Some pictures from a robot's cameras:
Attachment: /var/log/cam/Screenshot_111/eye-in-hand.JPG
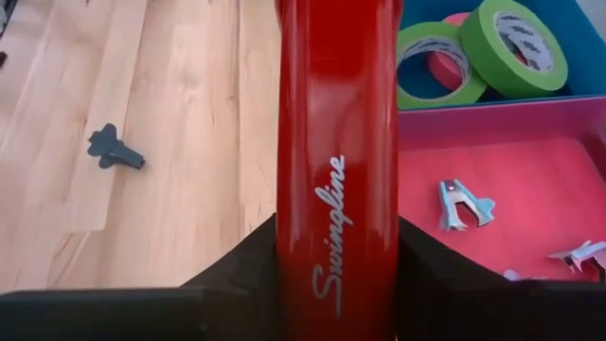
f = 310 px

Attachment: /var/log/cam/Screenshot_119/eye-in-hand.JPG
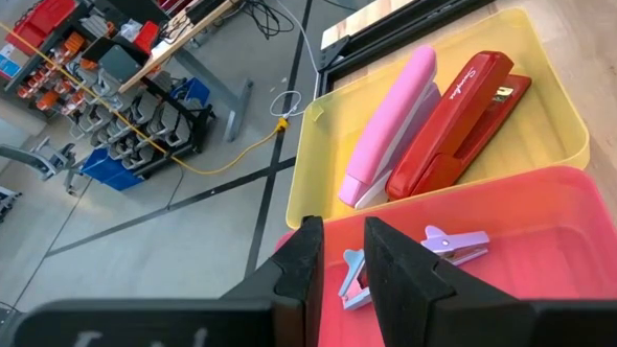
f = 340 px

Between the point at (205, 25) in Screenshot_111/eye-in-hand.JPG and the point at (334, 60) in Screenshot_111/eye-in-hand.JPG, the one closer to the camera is the point at (334, 60) in Screenshot_111/eye-in-hand.JPG.
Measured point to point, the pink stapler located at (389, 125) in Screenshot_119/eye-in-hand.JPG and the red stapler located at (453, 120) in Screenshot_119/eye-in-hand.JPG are 5.9 cm apart.
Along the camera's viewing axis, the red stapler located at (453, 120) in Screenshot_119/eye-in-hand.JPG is 29.8 cm out.
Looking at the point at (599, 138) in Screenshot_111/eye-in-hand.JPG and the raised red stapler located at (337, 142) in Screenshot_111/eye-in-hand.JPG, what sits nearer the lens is the raised red stapler located at (337, 142) in Screenshot_111/eye-in-hand.JPG.
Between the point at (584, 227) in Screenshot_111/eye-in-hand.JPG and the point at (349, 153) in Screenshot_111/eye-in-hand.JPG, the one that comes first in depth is the point at (349, 153) in Screenshot_111/eye-in-hand.JPG.
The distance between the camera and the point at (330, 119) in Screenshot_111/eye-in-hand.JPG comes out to 7.4 cm.
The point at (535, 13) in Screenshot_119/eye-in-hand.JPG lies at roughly 37.8 cm from the camera.
